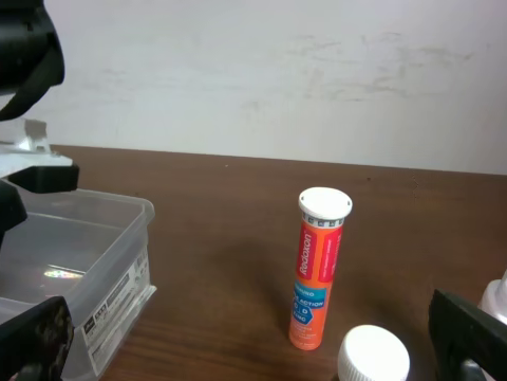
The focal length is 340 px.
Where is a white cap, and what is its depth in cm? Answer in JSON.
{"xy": [374, 356], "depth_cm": 15.0}
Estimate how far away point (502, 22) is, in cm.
46.4
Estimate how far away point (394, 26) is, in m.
0.49
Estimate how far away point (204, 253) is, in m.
0.39
